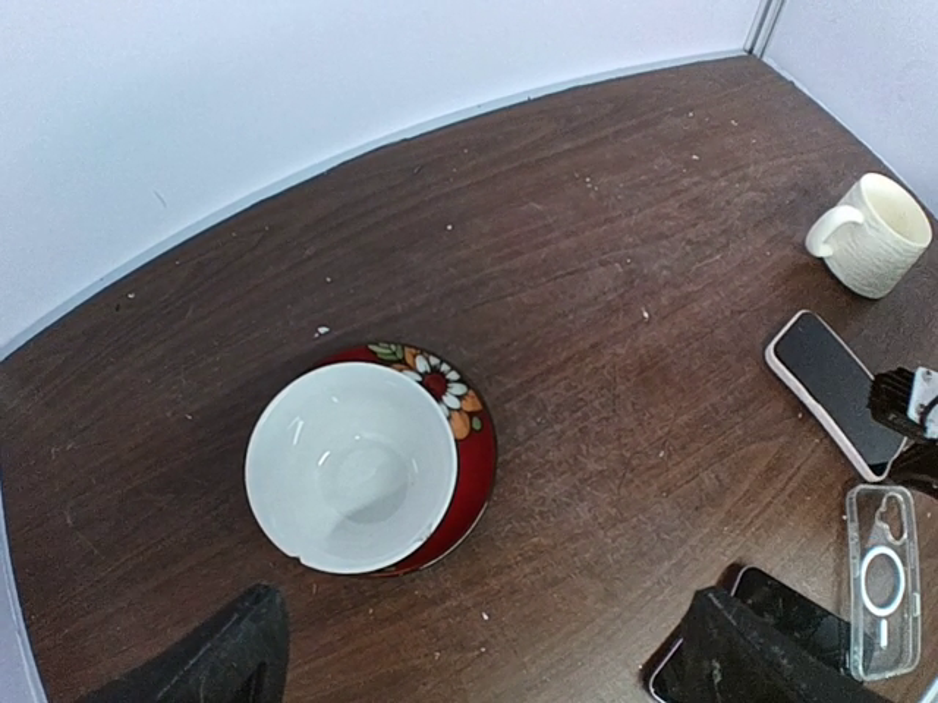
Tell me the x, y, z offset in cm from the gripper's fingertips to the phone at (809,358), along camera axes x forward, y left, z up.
(25.1, -26.8, 5.9)

